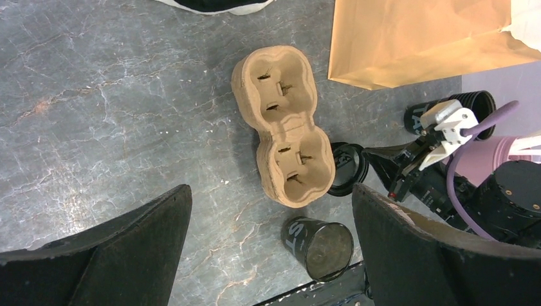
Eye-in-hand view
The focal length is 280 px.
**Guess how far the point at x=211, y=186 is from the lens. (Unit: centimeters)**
40.6cm

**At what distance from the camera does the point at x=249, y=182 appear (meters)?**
0.433m

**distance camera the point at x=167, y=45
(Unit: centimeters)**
36.8cm

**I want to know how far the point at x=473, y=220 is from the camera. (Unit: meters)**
0.299m

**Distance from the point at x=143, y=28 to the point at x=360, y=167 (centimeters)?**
39.0cm

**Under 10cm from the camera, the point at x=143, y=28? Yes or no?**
No

